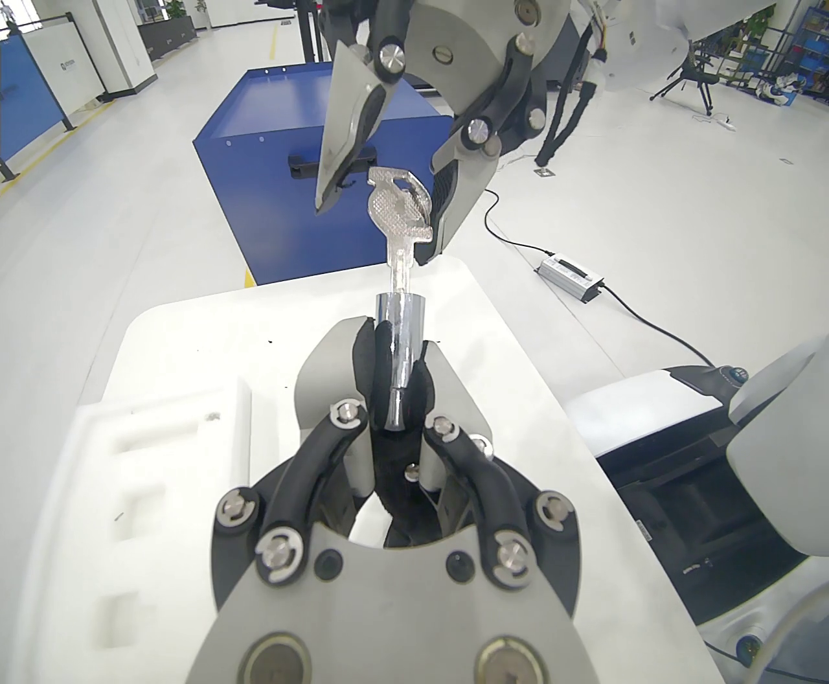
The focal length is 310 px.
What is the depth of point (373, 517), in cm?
31.8
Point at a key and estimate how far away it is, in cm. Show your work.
Pixel: (401, 212)
Endpoints: (380, 229), (431, 227)
Apparent size = √((431 - 380)² + (229 - 227)²) = 51 px
Actual size ≈ 2.2 cm
Depth = focal length · actual size / apparent size = 310 · 2.2 / 51 = 13.4 cm
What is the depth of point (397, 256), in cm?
12.1
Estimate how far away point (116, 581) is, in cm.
25.3
